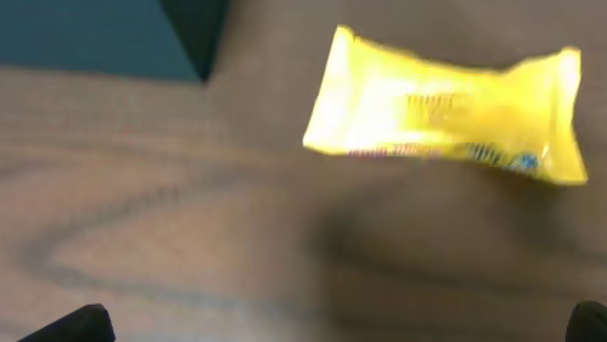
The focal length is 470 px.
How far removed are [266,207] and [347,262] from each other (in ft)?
0.154

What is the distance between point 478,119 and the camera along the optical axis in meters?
0.205

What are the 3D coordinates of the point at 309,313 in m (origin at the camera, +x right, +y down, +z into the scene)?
(0.003, 0.063, 0.206)

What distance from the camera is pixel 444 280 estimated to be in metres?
0.205

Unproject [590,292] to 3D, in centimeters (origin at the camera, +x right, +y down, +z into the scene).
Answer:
(12.7, 5.4, 19.8)

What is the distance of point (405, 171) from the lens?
226 millimetres

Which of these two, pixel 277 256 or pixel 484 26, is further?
pixel 484 26

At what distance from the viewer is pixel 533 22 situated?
0.826 ft

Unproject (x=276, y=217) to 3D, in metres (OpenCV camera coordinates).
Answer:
(-0.013, 0.022, 0.223)

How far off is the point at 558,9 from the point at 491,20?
40 mm

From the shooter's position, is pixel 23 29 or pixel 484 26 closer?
pixel 23 29

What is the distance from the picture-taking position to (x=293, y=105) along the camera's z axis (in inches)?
9.62

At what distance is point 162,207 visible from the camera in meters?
0.230

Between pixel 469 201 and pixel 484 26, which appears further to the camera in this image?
pixel 484 26

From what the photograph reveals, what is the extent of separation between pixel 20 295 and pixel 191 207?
8.5 centimetres

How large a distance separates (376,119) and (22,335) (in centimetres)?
18.6

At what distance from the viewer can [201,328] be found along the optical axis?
8.17 inches

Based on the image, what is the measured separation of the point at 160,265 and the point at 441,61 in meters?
0.176

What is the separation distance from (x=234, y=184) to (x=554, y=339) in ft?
0.525

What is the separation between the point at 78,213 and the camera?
0.763ft

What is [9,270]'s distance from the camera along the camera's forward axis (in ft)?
0.738
